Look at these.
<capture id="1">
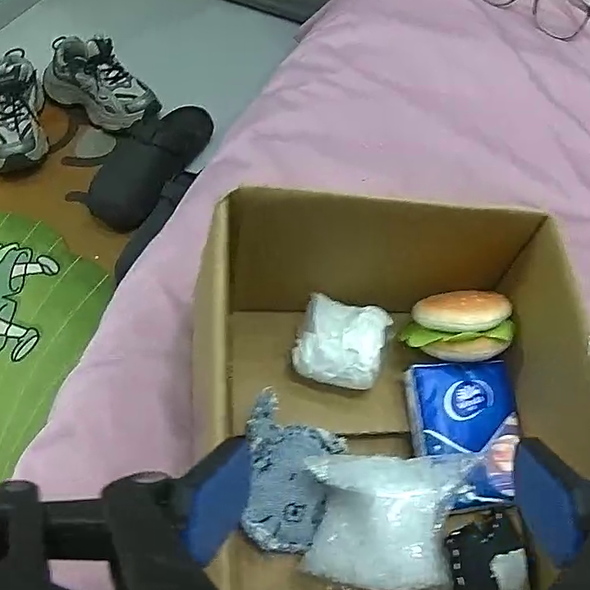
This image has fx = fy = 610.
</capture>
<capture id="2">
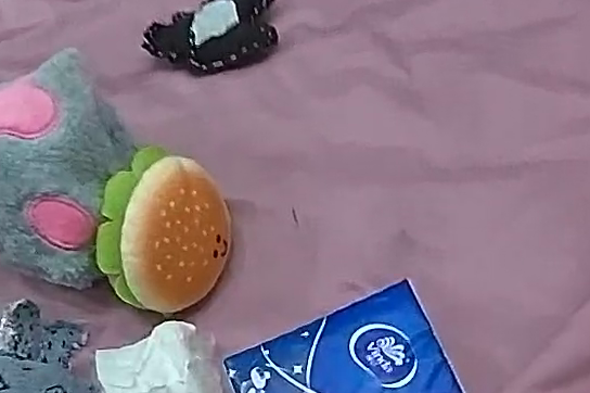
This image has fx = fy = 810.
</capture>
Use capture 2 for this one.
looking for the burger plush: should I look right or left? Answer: left
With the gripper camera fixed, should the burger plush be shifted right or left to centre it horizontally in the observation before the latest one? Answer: left
